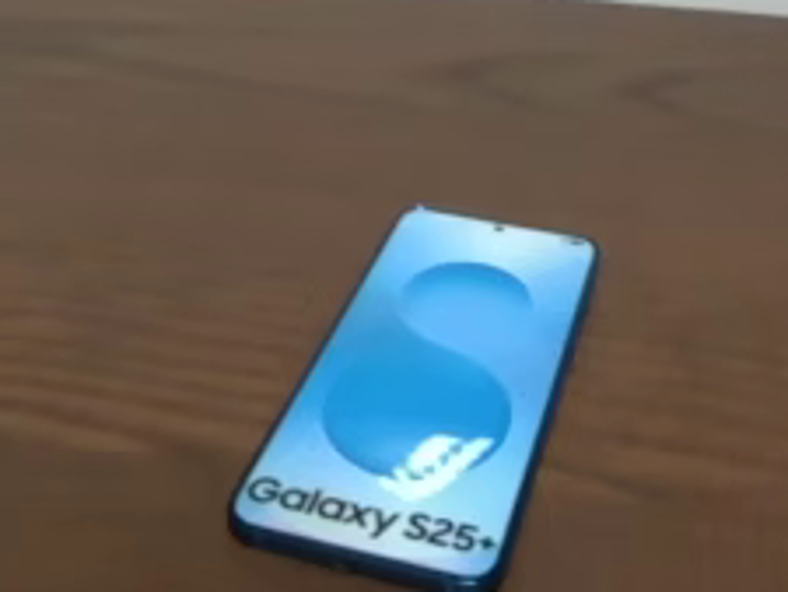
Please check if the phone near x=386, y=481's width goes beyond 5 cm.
Yep
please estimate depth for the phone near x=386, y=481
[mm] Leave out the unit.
306
